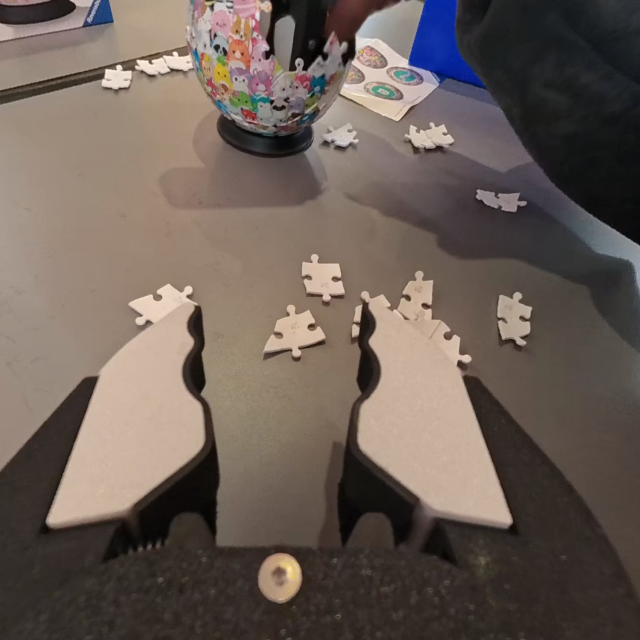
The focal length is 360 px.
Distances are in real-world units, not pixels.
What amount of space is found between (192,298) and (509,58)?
0.239m

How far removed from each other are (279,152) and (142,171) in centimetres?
11.5

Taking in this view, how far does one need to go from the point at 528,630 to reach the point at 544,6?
0.268 metres

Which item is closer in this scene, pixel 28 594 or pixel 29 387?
pixel 28 594

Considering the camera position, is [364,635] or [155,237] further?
[155,237]

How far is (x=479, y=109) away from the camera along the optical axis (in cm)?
43.5

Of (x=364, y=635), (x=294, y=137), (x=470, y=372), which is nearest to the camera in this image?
(x=364, y=635)

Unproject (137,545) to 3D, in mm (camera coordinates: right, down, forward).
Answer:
(-33, 41, 60)

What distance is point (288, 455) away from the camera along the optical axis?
0.181m

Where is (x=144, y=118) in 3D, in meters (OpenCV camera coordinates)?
(-0.161, -0.184, 0.315)

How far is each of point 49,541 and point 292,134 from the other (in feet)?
1.114

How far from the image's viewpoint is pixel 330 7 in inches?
9.52

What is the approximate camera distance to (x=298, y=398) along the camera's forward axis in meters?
0.199

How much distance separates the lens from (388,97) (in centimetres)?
41.3

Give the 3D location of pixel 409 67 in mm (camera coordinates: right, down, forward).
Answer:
(107, -313, 465)

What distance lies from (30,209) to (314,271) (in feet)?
0.674

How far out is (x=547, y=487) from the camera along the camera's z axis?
0.224 ft

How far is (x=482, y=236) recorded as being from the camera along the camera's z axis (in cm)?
30.8

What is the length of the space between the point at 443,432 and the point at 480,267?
240 millimetres

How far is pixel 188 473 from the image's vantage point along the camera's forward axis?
0.064 meters

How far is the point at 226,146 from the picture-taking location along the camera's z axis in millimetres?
314

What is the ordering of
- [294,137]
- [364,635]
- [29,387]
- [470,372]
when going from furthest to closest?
[294,137] > [470,372] > [29,387] > [364,635]

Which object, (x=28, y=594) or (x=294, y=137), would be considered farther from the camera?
(x=294, y=137)
